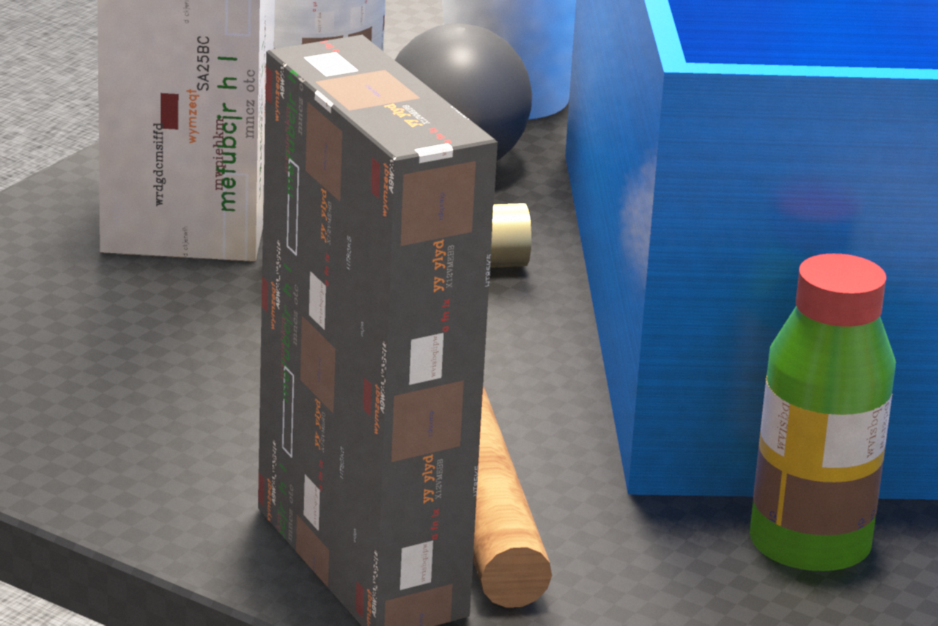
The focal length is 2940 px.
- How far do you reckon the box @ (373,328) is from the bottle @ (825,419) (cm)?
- 17.4 cm
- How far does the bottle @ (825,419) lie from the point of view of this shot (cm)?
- 102.4 cm
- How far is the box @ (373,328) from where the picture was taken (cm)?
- 95.2 cm
